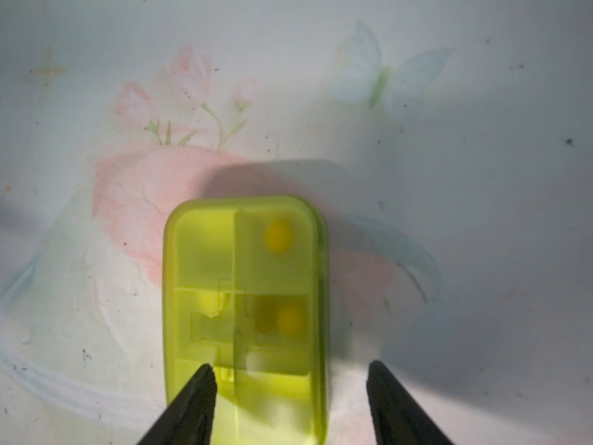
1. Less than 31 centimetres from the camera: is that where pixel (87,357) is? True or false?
true
